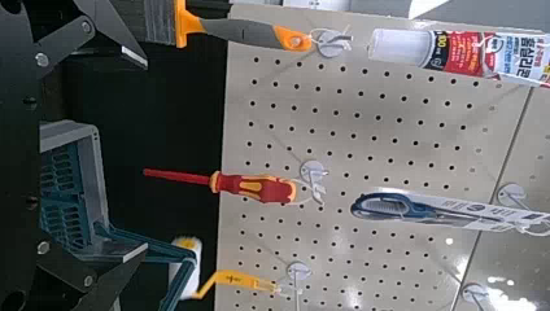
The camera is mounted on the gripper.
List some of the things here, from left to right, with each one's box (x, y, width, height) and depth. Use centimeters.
- teal plastic basket: [40, 143, 51, 110]; 32.4 cm
- red screwdriver: [143, 168, 153, 35]; 31.5 cm
- white pegboard: [217, 5, 311, 306]; 38.6 cm
- white pegboard hook: [287, 262, 26, 49]; 45.6 cm
- white pegboard hook: [300, 161, 29, 44]; 40.9 cm
- white pegboard hook: [310, 26, 43, 32]; 35.9 cm
- silicone sealant tube: [368, 29, 182, 59]; 27.4 cm
- white pegboard: [457, 89, 93, 222]; 43.1 cm
- white pegboard hook: [462, 284, 27, 27]; 44.6 cm
- white pegboard hook: [497, 184, 53, 53]; 39.7 cm

